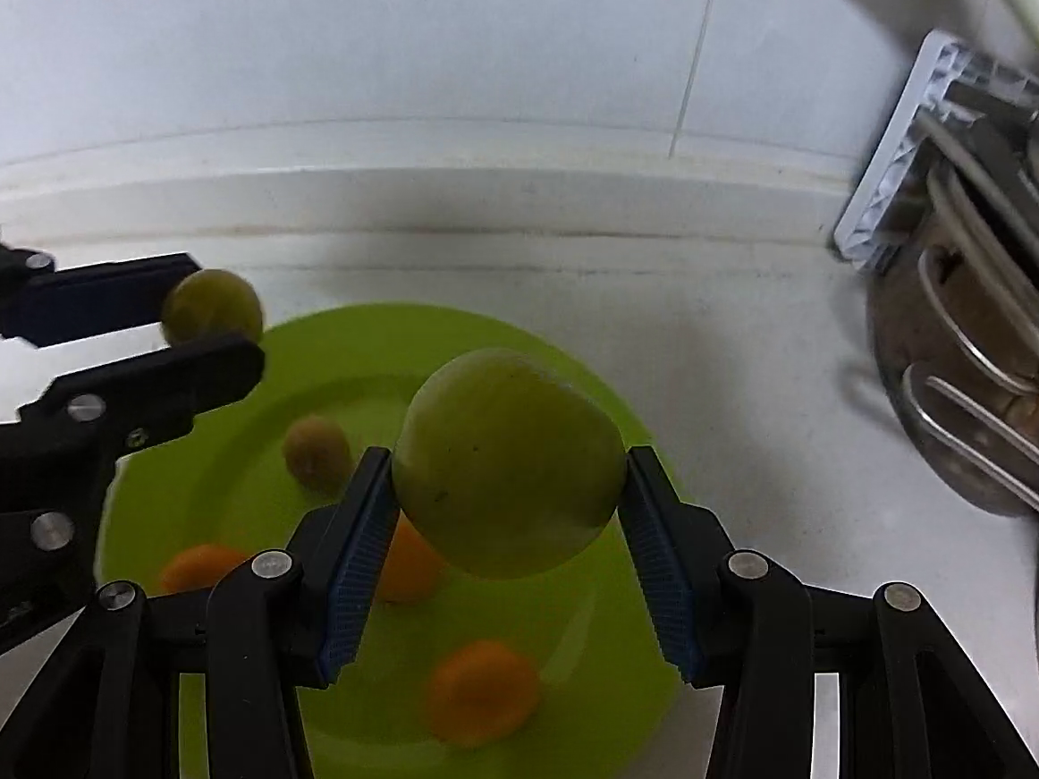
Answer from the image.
If the large green fruit located at 512,472 were shoved sideways into the small brown fruit located at 316,451, which side of the large green fruit located at 512,472 would take the hit, left or right, as the camera sees it?
Left.
With col = int(2 * x / width), which index would the green plate located at 321,347 get, column 0 or column 1?
Column 0.
If the robot was trying to centre the green plate located at 321,347, did its aim overshoot to the left?
No.
To stop the large green fruit located at 512,472 from being pushed sideways into the small brown fruit located at 316,451, which side of the large green fruit located at 512,472 should a stopper go on, left or right, as the camera sees it?
Left.
Judging sizes from this photo as if everything were the same distance away, would you underestimate or overestimate the size of the small brown fruit located at 316,451 relative to the large green fruit located at 512,472?
Underestimate.
